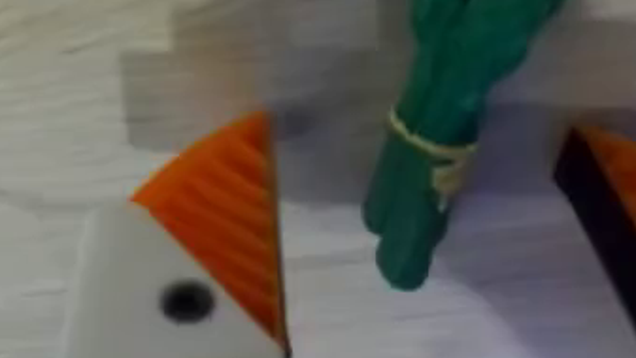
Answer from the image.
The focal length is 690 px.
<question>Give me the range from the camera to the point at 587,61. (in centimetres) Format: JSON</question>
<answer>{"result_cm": 19}</answer>
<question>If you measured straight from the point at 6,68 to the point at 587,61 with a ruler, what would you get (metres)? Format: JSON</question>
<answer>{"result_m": 0.16}</answer>
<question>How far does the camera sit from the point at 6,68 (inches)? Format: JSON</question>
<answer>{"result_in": 8}</answer>
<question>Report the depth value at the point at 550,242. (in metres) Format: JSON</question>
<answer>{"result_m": 0.22}</answer>
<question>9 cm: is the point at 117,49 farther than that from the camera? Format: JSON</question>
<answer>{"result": true}</answer>
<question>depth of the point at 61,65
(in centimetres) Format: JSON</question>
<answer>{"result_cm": 19}</answer>
